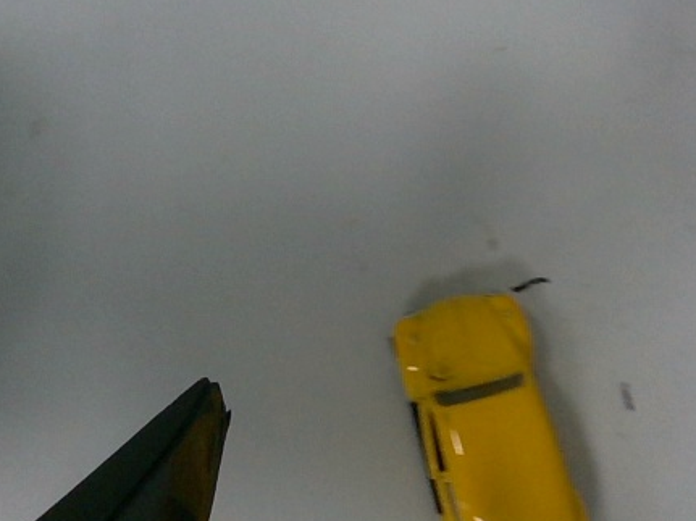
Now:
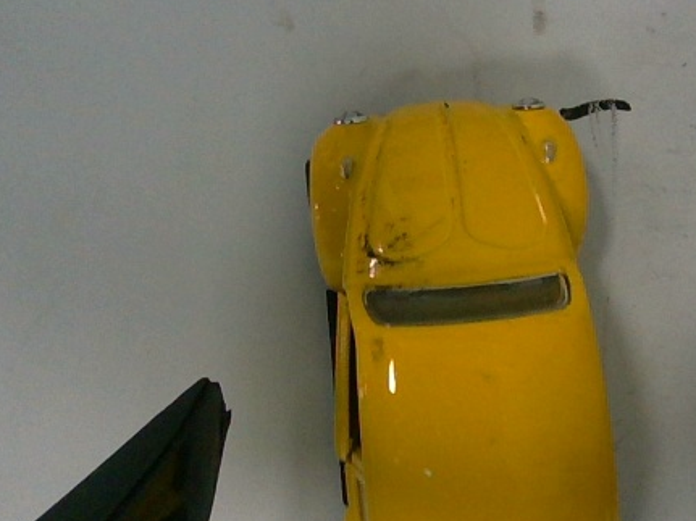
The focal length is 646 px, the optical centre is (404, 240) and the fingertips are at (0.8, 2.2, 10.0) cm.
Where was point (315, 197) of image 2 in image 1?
[399, 355]
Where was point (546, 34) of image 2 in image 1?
[498, 250]
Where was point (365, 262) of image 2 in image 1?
[430, 381]
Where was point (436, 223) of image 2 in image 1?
[460, 358]
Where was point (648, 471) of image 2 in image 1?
[594, 472]
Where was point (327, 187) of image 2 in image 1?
[405, 349]
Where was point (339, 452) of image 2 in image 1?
[431, 478]
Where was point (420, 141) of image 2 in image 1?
[446, 319]
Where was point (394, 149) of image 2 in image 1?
[434, 325]
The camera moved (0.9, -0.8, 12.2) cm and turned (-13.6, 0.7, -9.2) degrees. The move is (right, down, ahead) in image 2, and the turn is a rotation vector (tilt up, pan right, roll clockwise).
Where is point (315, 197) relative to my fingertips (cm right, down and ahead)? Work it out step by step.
Same point in image 1: (399, 355)
Lens distortion: small
Corrected for the turn = (399, 355) rotated by (13.6, -0.7, 9.2) degrees = (385, 198)
Disparity in x = 385 − 315 = 70 px
Pixels from centre = 385 − 404 = -19 px
Depth = (focal length × move right − pixels from centre × move ahead) ÷ disparity = (646 × 0.9 − (-19) × 12.2) ÷ 70 = (581.4 − (-231.8)) ÷ 70 = 813.2 ÷ 70 = 11.6 cm
Right of the camera = (x − centre x) × depth ÷ focal length = (315 − 404) × 11.6 ÷ 646 = -1.6 cm
Down from the camera = (y − centre y) × depth ÷ focal length = (197 − 240) × 11.6 ÷ 646 = -0.8 cm
Offset = (right, down, depth) − fingertips = (-1.6, -0.8, 11.6) − (0.8, 2.2, 10.0) = (-2.4, -3.0, 1.6) cm
Between the fingers? no
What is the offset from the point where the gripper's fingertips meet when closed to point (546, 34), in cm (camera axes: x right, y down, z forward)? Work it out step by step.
Same point in image 1: (498, 250)
Lens distortion: small
Corrected for the turn = (498, 250) rotated by (13.6, -0.7, 9.2) degrees = (502, 110)
Disparity in y = 110 − 34 = 76 px
Pixels from centre = 110 − 240 = -130 px
Depth = (focal length × move down − pixels from centre × move ahead) ÷ disparity = (646 × (-0.8) − (-130) × 12.2) ÷ 76 = (-516.8 − (-1586)) ÷ 76 = 1069.2 ÷ 76 = 14.1 cm
Right of the camera = (x − centre x) × depth ÷ focal length = (546 − 404) × 14.1 ÷ 646 = 3.1 cm
Down from the camera = (y − centre y) × depth ÷ focal length = (34 − 240) × 14.1 ÷ 646 = -4.5 cm
Offset = (right, down, depth) − fingertips = (3.1, -4.5, 14.1) − (0.8, 2.2, 10.0) = (2.3, -6.7, 4.1) cm
Between the fingers? no
